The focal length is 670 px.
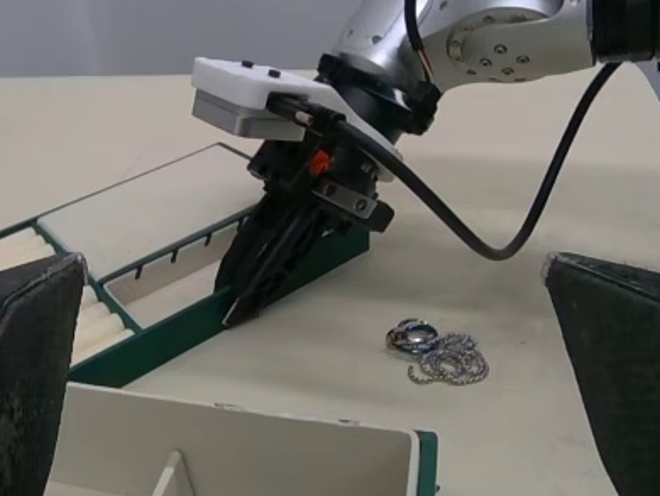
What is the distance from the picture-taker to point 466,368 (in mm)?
321

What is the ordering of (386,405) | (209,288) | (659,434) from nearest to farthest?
(659,434), (386,405), (209,288)

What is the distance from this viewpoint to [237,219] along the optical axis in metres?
0.402

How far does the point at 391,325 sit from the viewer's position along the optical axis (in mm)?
348

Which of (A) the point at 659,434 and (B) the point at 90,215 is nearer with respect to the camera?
(A) the point at 659,434

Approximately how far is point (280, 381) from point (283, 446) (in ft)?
0.309

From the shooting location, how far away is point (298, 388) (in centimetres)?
31.7

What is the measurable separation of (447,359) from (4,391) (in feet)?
0.896

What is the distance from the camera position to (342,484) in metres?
0.229

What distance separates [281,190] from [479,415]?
0.137 meters

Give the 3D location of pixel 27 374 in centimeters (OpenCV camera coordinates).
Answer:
(-3.5, 1.5, 7.6)

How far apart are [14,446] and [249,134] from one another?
0.234 meters

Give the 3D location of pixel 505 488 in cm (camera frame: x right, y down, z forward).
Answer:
(6.5, 9.0, 26.7)

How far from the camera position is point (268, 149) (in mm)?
337

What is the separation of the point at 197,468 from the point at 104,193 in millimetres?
261

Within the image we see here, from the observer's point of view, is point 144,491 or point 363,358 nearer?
point 144,491

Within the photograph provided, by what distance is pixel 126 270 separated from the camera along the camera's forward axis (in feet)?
1.183

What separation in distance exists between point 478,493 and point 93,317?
201 millimetres

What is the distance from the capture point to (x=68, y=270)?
92mm

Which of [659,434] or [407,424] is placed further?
[407,424]

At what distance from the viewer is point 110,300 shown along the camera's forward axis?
341mm

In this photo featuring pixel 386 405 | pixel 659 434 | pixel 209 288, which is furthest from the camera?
pixel 209 288

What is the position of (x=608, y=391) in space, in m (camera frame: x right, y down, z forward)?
(0.035, 0.018, 0.091)
